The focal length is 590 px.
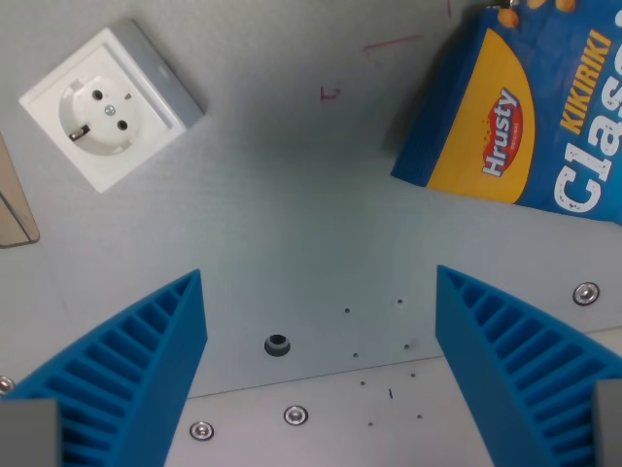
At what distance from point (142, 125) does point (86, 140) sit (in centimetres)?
3.4

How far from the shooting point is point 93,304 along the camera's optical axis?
1.296 ft

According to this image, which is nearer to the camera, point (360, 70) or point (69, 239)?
point (360, 70)

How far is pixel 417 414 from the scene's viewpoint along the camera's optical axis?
1.440 feet

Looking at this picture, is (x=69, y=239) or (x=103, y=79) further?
(x=69, y=239)

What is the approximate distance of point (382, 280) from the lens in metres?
0.393

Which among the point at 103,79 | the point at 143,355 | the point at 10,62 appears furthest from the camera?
the point at 10,62

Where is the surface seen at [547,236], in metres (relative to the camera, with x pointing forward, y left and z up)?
(0.382, -0.151, 0.006)

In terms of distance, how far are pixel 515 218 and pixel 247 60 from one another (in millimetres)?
192

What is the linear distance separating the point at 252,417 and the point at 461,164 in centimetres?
23.9

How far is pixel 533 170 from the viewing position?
13.16 inches

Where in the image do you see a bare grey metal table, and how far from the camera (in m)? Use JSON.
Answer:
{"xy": [292, 215], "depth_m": 0.372}

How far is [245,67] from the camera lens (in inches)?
13.17

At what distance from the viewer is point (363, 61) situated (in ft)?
1.098

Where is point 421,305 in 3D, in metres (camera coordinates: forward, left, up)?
(0.401, -0.074, -0.039)

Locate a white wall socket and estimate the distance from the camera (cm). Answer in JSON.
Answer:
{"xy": [110, 103], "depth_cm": 31.4}

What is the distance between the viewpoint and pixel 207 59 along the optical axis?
33.2 centimetres

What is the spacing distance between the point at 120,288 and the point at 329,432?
0.612ft

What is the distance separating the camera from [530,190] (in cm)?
33.9
